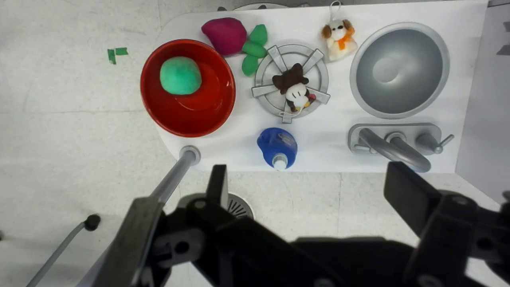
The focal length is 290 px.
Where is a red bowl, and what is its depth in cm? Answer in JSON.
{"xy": [215, 107], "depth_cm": 54.2}
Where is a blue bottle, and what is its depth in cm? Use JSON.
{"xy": [277, 144], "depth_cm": 49.9}
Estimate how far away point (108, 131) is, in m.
1.126
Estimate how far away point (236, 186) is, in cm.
109.2
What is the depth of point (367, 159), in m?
0.571
